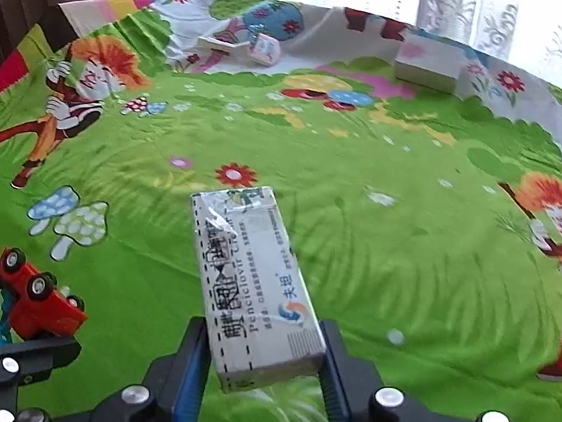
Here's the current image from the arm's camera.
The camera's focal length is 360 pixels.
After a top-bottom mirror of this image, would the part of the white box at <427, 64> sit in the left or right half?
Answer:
right
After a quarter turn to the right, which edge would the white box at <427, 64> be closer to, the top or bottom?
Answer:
bottom
